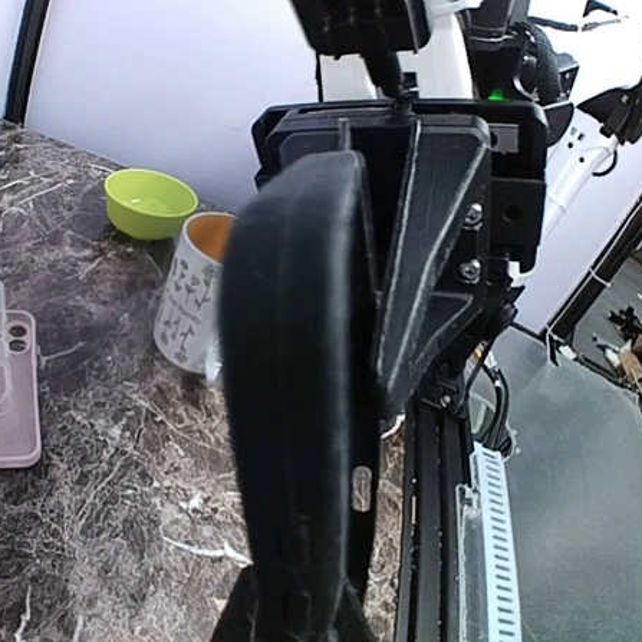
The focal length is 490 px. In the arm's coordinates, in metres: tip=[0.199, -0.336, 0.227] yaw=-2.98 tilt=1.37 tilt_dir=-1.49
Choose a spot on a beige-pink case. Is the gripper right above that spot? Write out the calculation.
Beige-pink case: at (3, 441)
Going straight down, the gripper lands: below the picture
Offset right in the picture ~ -0.132 m
Offset up in the picture ~ 0.150 m
Picture right, in the arm's axes = (cos(yaw), sin(yaw)) = (cos(-2.98), sin(-2.98)) = (-0.987, -0.161)
Picture up, in the arm's axes = (-sin(yaw), cos(yaw)) = (0.161, -0.987)
Move = offset right * picture right + offset up * picture up = -0.132 * (-0.987, -0.161) + 0.150 * (0.161, -0.987) = (0.154, -0.127) m
Goal = tip + move = (0.199, -0.336) + (0.154, -0.127) = (0.353, -0.463) m
Length of the move = sqrt(0.154**2 + (-0.127)**2) = 0.200 m
Lined up (within 0.02 m)? 0.200 >= 0.02, so no
